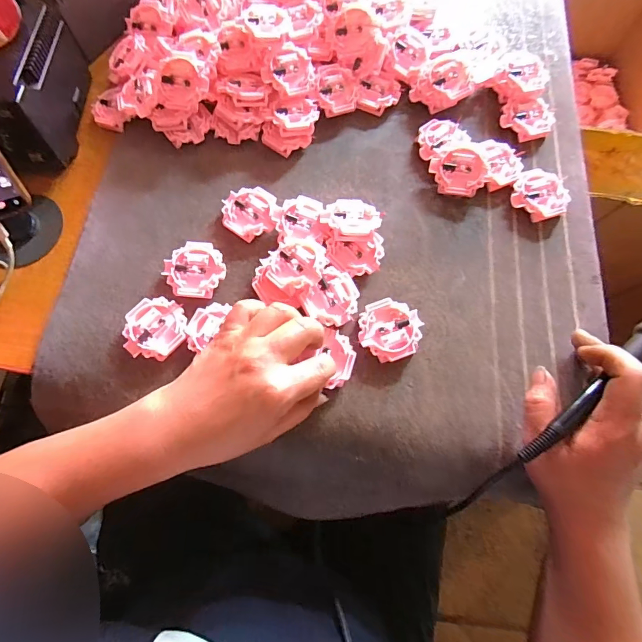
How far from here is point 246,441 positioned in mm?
277

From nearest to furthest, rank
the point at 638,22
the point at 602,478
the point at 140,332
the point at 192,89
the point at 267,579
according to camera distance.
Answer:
the point at 602,478
the point at 140,332
the point at 192,89
the point at 267,579
the point at 638,22

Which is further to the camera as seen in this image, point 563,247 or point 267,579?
point 267,579

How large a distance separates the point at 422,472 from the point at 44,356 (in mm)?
339

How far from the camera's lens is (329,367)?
300 mm

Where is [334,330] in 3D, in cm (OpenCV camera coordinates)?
(0.9, 0.7, 34.5)

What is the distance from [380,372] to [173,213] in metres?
0.251

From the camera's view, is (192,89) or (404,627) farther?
(404,627)

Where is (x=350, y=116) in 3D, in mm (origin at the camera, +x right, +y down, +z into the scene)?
(30, -227, 430)

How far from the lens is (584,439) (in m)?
0.292

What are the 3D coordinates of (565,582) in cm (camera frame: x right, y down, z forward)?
(17.5, 18.9, 31.3)

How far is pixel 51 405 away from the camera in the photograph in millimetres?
329

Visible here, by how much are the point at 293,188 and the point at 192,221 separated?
0.108 m

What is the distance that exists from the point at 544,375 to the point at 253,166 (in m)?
0.328

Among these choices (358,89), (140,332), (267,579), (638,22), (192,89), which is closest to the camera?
(140,332)

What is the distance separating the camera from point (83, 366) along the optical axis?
1.081 ft

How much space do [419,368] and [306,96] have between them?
1.005 ft

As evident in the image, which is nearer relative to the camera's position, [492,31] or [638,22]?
[492,31]

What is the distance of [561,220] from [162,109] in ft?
1.379

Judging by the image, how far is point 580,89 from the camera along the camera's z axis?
3.111ft

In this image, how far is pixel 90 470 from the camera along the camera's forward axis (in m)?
0.256

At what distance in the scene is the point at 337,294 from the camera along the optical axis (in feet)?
1.139

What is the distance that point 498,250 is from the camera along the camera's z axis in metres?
0.395
